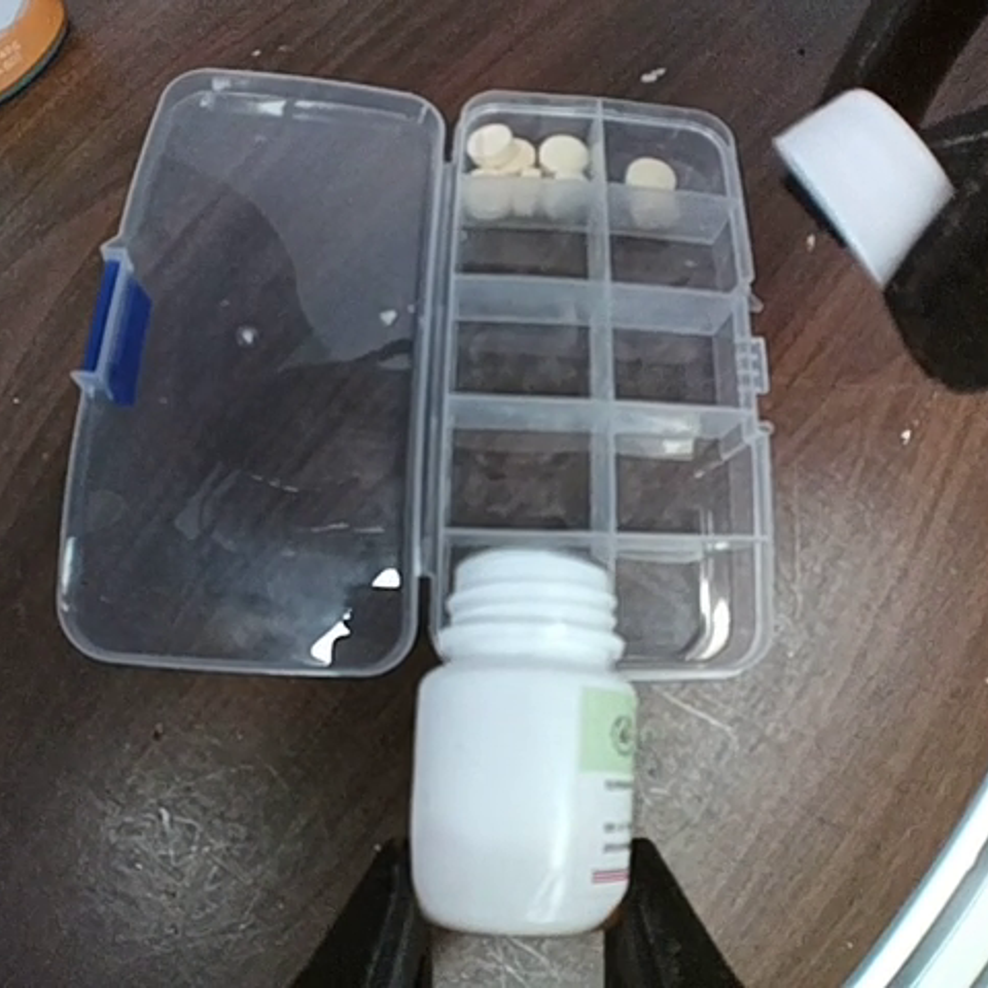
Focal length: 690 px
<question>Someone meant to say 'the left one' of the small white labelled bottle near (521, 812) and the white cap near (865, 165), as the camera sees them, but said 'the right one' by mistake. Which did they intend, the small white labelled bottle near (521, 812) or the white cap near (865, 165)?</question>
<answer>the small white labelled bottle</answer>
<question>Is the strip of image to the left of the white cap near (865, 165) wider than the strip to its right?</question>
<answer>yes</answer>
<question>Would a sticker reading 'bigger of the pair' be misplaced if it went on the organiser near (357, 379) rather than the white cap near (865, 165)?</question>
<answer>no</answer>
